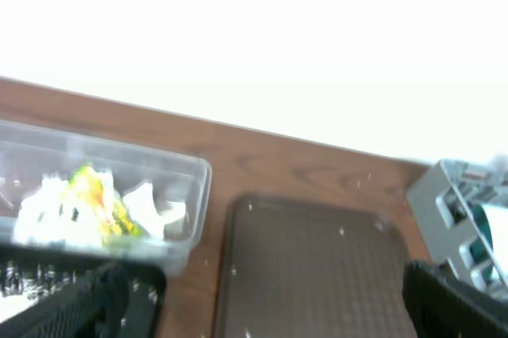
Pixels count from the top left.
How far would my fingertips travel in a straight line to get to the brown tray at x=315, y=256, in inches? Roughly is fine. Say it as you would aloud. fifteen inches
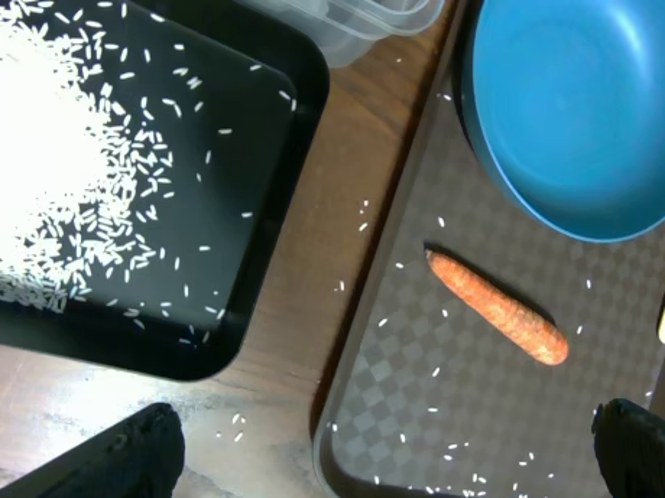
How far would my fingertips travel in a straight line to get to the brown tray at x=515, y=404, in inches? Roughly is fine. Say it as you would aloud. eleven inches
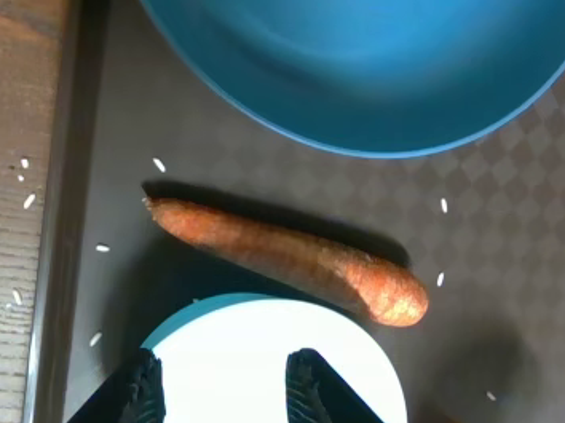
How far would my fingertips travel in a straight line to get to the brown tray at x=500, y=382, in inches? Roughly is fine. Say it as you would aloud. nine inches
